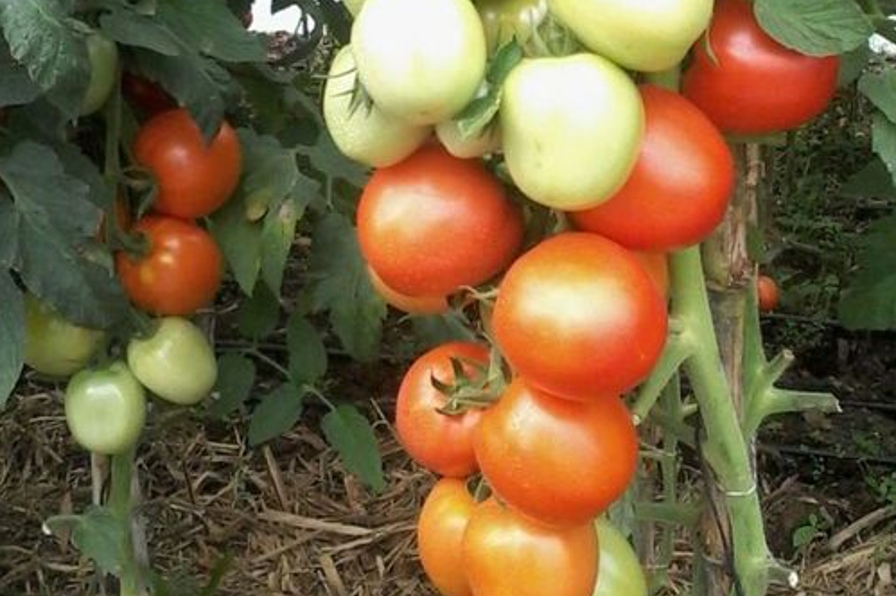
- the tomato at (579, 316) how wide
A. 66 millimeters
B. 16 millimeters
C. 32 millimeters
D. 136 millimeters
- A. 66 millimeters
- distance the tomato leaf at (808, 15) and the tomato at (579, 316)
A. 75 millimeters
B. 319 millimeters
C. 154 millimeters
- C. 154 millimeters
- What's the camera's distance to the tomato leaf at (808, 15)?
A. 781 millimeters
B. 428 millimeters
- A. 781 millimeters
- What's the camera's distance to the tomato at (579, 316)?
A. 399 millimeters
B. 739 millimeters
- B. 739 millimeters
